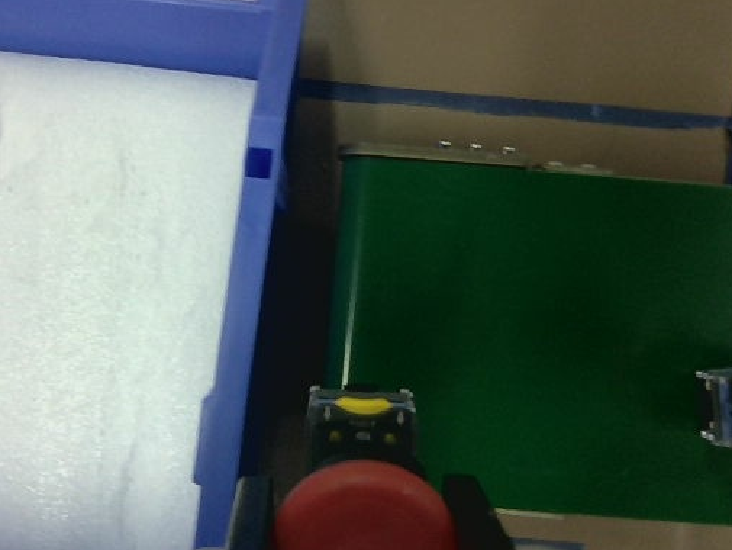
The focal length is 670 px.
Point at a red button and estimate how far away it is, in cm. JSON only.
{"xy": [363, 528], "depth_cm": 14.2}
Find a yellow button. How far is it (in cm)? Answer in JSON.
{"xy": [363, 407], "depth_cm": 18.4}
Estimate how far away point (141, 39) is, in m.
0.32
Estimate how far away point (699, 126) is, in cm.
35.3
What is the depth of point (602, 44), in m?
0.35
